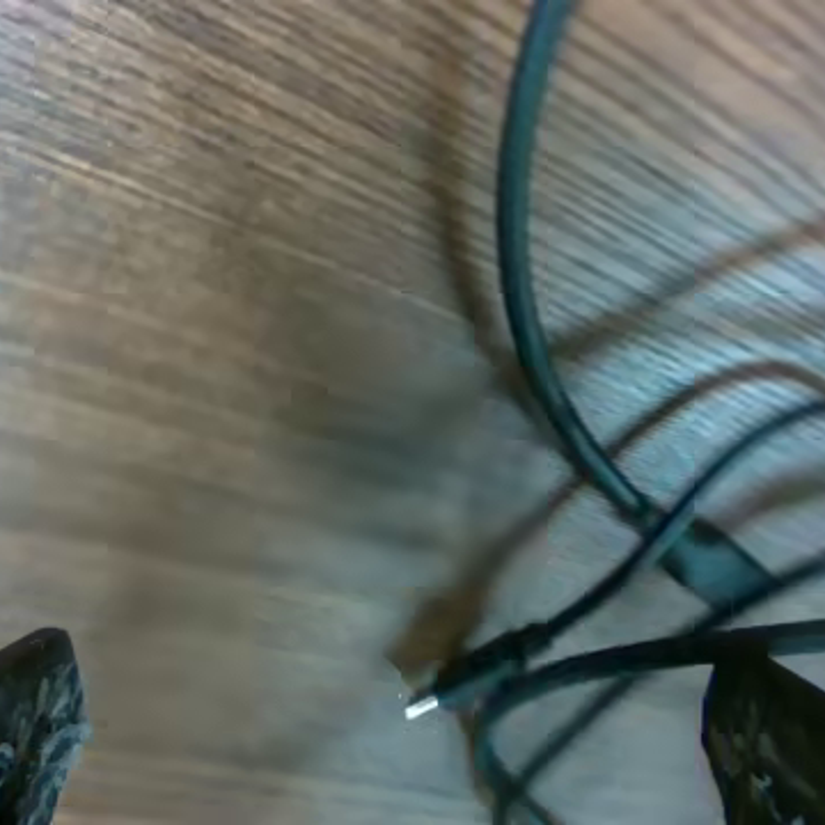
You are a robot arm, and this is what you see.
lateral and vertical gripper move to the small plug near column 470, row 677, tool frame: 1.4 centimeters right / 3.2 centimeters down.
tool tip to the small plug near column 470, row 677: 4.7 centimeters.
